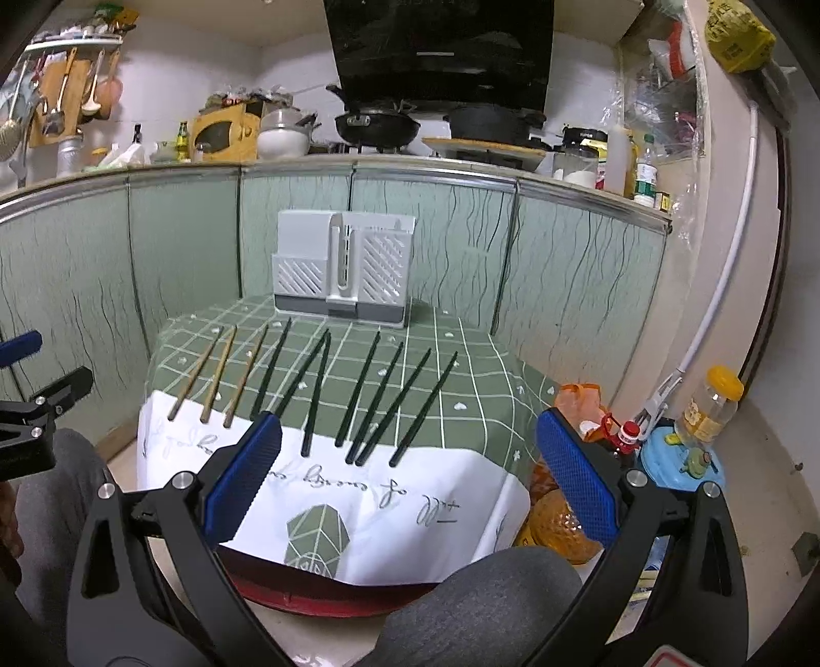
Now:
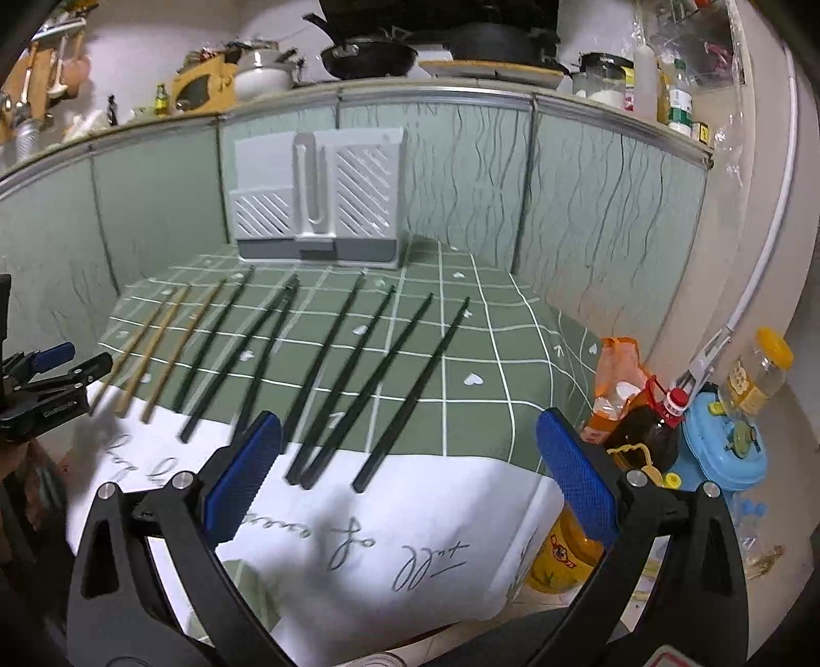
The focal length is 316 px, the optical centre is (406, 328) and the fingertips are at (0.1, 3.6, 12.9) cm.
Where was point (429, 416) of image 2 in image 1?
[432, 426]
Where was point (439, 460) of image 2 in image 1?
[440, 450]
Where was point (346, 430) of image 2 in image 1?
[380, 433]
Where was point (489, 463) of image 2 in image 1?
[471, 453]
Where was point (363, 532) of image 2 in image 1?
[398, 486]
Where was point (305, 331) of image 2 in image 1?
[342, 371]
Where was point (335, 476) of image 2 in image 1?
[377, 459]
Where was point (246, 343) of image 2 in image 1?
[301, 377]
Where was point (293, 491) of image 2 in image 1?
[352, 467]
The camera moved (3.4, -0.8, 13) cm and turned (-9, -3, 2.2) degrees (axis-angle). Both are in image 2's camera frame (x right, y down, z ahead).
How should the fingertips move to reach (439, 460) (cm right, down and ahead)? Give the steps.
Same point in image 1: (440, 450)
Lens distortion: small
Corrected for the turn = (440, 450) rotated by (9, 3, -2.2) degrees = (458, 395)
Parallax in y = 395 - 460 = -65 px
Pixels from centre = 395 - 328 = 67 px
Depth = (focal length × move down - pixels from centre × move ahead) / parallax = (316 × (-0.8) - 67 × 13) / (-65) = (-252.8 - 871) / (-65) = -1123.8 / (-65) = 17.3 cm
Right of the camera ≈ 1.9 cm
Down from the camera ≈ 7.7 cm
Offset = (right, down, depth) - fingertips = (1.9, 7.7, 17.3) - (0.1, 3.6, 12.9) = (1.8, 4.1, 4.4) cm
Would the fingertips close on that exact spot? no
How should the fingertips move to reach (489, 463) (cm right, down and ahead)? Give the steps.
Same point in image 1: (471, 453)
Lens distortion: small
Corrected for the turn = (471, 453) rotated by (9, 3, -2.2) degrees = (489, 397)
Parallax in y = 397 - 463 = -66 px
Pixels from centre = 397 - 328 = 69 px
Depth = (focal length × move down - pixels from centre × move ahead) / parallax = (316 × (-0.8) - 69 × 13) / (-66) = (-252.8 - 897) / (-66) = -1149.8 / (-66) = 17.4 cm
Right of the camera ≈ 5.0 cm
Down from the camera ≈ 8.2 cm
Offset = (right, down, depth) - fingertips = (5.0, 8.2, 17.4) - (0.1, 3.6, 12.9) = (4.9, 4.6, 4.5) cm
Would the fingertips close on that exact spot? no
